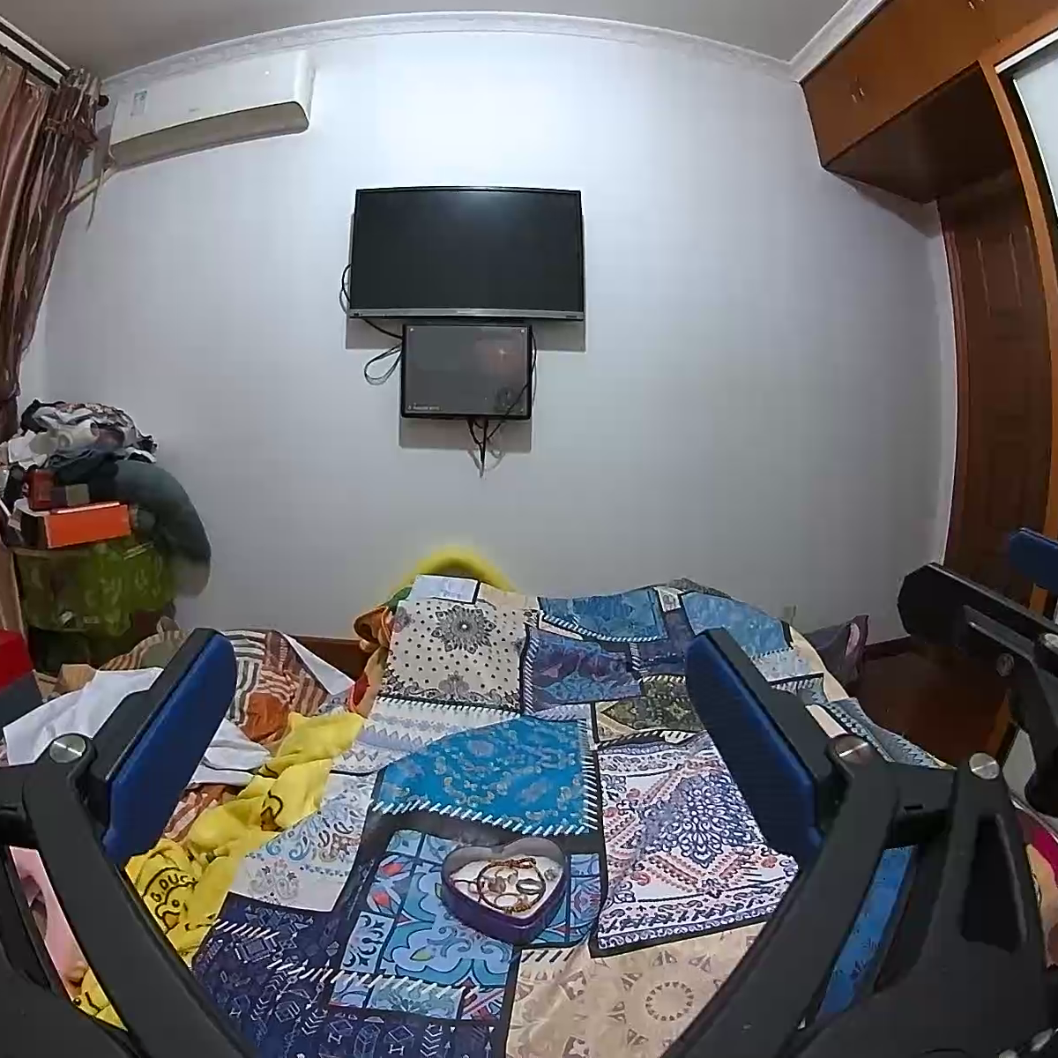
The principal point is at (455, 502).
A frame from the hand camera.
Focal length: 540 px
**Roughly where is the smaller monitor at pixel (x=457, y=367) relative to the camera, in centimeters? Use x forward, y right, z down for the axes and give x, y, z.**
162.0, -1.4, -34.2

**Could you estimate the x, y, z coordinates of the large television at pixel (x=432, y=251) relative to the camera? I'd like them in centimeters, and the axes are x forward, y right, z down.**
159.2, -9.1, -71.5

